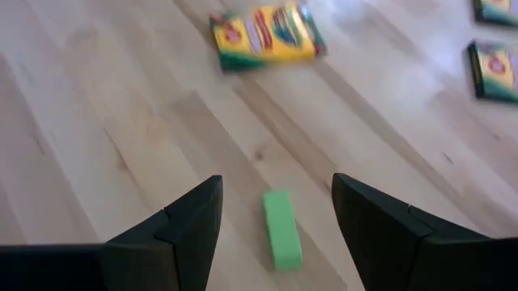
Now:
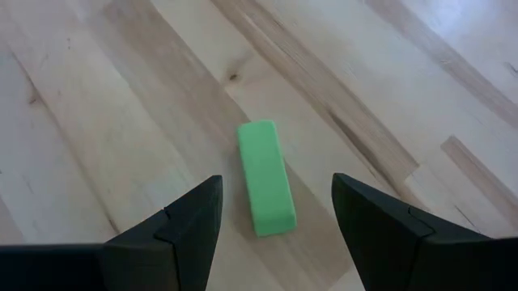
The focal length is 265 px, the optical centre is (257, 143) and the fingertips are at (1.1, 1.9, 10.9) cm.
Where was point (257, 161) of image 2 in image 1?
[277, 219]
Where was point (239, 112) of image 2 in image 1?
[264, 182]
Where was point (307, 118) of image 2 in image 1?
[311, 189]
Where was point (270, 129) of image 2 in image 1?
[286, 199]
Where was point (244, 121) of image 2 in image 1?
[268, 189]
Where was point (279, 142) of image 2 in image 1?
[292, 208]
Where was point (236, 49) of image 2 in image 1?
[262, 137]
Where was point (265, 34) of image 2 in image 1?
[282, 127]
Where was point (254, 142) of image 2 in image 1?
[275, 205]
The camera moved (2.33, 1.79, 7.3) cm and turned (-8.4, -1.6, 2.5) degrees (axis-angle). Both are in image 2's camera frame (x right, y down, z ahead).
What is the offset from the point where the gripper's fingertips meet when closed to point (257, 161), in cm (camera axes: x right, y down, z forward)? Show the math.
In image 1: (277, 219)
Lens distortion: small
Without the rotation = (277, 219) rotated by (8.4, 1.6, -2.5) degrees = (286, 177)
Shift in x = 286 − 257 = 29 px
Pixels from centre = 286 − 257 = 29 px
Depth = (focal length × move right − pixels from centre × move ahead) / shift = (265 × 2.33 − 29 × 7.3) / 29 = (617.45 − 211.7) / 29 = 405.75 / 29 = 14.0 cm
Right of the camera = (x − centre x) × depth / focal length = (257 − 257) × 14.0 / 265 = 0.0 cm
Down from the camera = (y − centre y) × depth / focal length = (161 − 143) × 14.0 / 265 = 1.0 cm
From the fingertips = (right, down, depth) − fingertips = (0.0, 1.0, 14.0) − (1.1, 1.9, 10.9) = (-1.1, -0.9, 3.1) cm
Between the fingers? no
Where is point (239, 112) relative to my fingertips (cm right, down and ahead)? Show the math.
In image 1: (264, 182)
Lens distortion: small
Without the rotation = (264, 182) rotated by (8.4, 1.6, -2.5) degrees = (272, 142)
Shift in x = 272 − 239 = 33 px
Pixels from centre = 272 − 257 = 15 px
Depth = (focal length × move right − pixels from centre × move ahead) / shift = (265 × 2.33 − 15 × 7.3) / 33 = (617.45 − 109.5) / 33 = 507.95 / 33 = 15.4 cm
Right of the camera = (x − centre x) × depth / focal length = (239 − 257) × 15.4 / 265 = -1.0 cm
Down from the camera = (y − centre y) × depth / focal length = (112 − 143) × 15.4 / 265 = -1.8 cm
From the fingertips = (right, down, depth) − fingertips = (-1.0, -1.8, 15.4) − (1.1, 1.9, 10.9) = (-2.1, -3.7, 4.5) cm
Between the fingers? no
